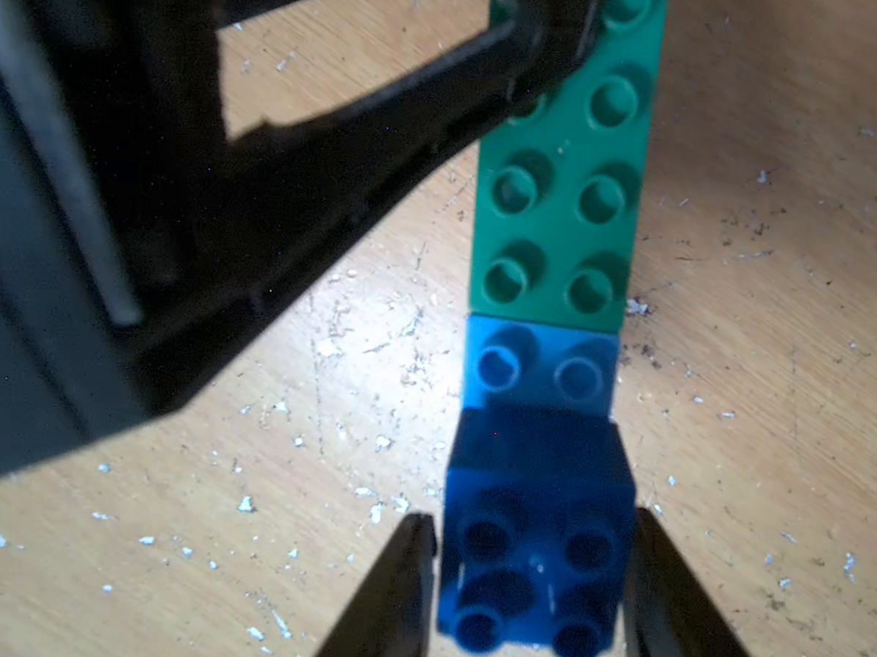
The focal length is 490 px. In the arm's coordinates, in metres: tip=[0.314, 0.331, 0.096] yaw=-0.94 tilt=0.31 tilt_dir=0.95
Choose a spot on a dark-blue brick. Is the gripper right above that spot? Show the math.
Dark-blue brick: pixel (535, 553)
Where the gripper would land: (512, 540)
Gap right in the picture ≈ 0.005 m
Gap up in the picture ≈ 0.006 m (as if seen from straight overhead; perspective puts the point's pixel below the landing spot)
Picture right, in the arm's axes = (cos(yaw), sin(yaw)) = (cos(-0.94), sin(-0.94)) = (0.590, -0.808)
Picture up, in the arm's axes = (-sin(yaw), cos(yaw)) = (0.808, 0.590)
Move = gap right * picture right + gap up * picture up = 0.005 * (0.590, -0.808) + 0.006 * (0.808, 0.590) = (0.008, -0.001) m
New position = tip + move = (0.314, 0.331) + (0.008, -0.001) = (0.322, 0.330) m
Distance to move = sqrt(0.008^2 + (-0.001)^2) = 0.008 m
Lined up (within 0.02 m)? 0.008 < 0.02, so yes
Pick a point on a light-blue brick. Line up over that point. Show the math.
Light-blue brick: pixel (540, 365)
Where the gripper would land: (512, 540)
Gap right in the picture ≈ 0.005 m
Gap up in the picture ≈ 0.030 m
Picture right, in the arm's axes = (cos(yaw), sin(yaw)) = (cos(-0.94), sin(-0.94)) = (0.590, -0.808)
Picture up, in the arm's axes = (-sin(yaw), cos(yaw)) = (0.808, 0.590)
Move = gap right * picture right + gap up * picture up = 0.005 * (0.590, -0.808) + 0.030 * (0.808, 0.590) = (0.027, 0.014) m
New position = tip + move = (0.314, 0.331) + (0.027, 0.014) = (0.341, 0.345) m
Distance to move = sqrt(0.027^2 + 0.014^2) = 0.030 m
Already lined up (within 0.02 m)? 0.030 >= 0.02, so no
